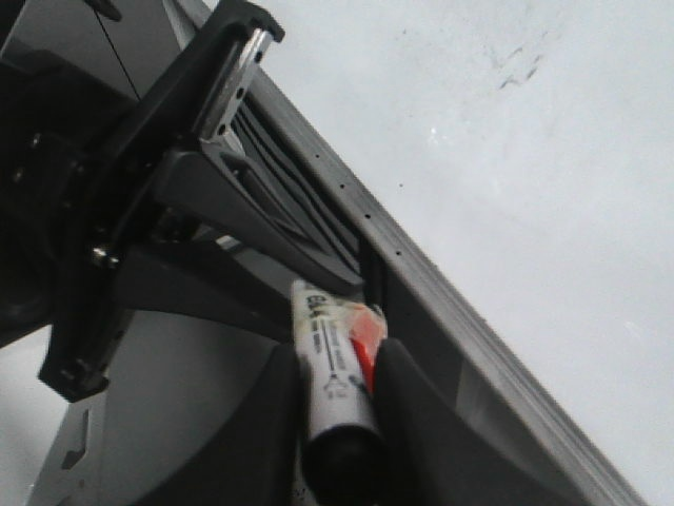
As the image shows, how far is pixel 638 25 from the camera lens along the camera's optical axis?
0.217 m

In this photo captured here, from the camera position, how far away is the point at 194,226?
0.650 feet

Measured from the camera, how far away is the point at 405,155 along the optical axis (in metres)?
0.293

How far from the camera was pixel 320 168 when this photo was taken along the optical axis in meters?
0.335

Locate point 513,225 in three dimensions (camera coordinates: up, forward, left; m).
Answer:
(0.008, 0.244, -0.081)

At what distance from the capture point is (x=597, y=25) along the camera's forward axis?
0.749 feet

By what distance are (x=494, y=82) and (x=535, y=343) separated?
0.128 metres

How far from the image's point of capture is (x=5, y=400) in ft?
1.322

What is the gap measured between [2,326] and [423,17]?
25.9cm

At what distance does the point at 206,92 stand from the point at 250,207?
2.03 inches

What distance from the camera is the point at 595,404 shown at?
8.36 inches

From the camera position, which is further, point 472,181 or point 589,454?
point 472,181

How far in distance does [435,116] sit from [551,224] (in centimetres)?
8.8

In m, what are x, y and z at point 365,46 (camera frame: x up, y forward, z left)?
(0.122, 0.324, -0.016)

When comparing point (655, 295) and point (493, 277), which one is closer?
point (655, 295)

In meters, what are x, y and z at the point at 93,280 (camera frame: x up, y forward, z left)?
(-0.014, 0.183, 0.087)

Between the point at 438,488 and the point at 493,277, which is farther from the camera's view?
the point at 493,277

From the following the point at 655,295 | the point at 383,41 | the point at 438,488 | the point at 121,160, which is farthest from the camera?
the point at 383,41

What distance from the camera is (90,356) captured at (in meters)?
0.194

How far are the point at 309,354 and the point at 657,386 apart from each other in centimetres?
15.3

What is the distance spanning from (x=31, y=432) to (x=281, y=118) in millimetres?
311

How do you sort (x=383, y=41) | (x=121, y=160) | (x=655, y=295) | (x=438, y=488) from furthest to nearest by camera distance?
(x=383, y=41)
(x=655, y=295)
(x=121, y=160)
(x=438, y=488)

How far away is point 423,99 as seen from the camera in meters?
0.288
